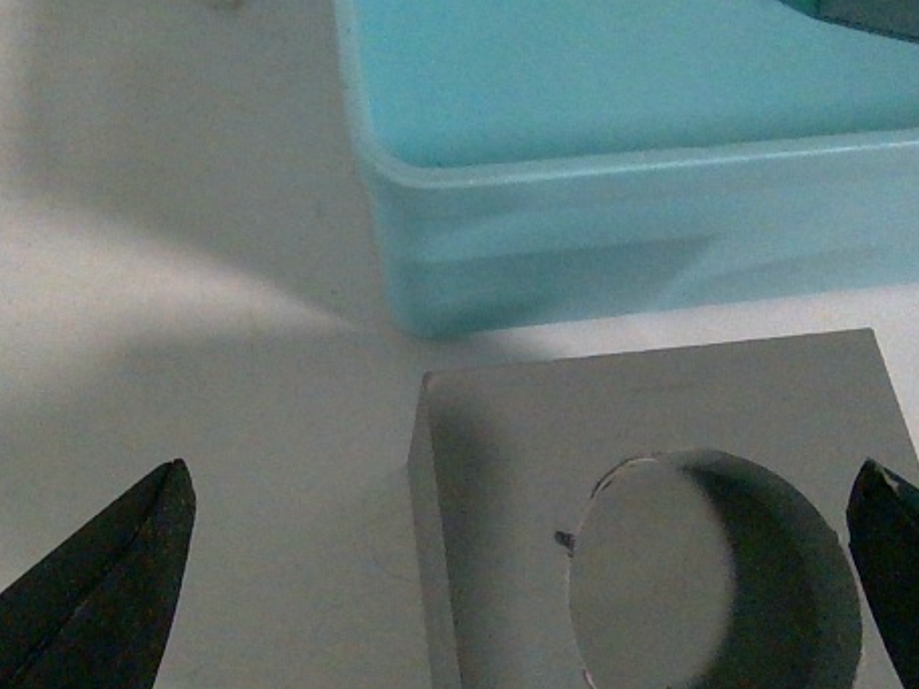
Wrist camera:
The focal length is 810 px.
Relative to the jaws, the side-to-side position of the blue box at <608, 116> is 5.0 centimeters to the right.
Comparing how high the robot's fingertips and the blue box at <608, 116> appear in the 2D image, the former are lower.
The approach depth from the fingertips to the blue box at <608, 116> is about 18.5 centimeters.
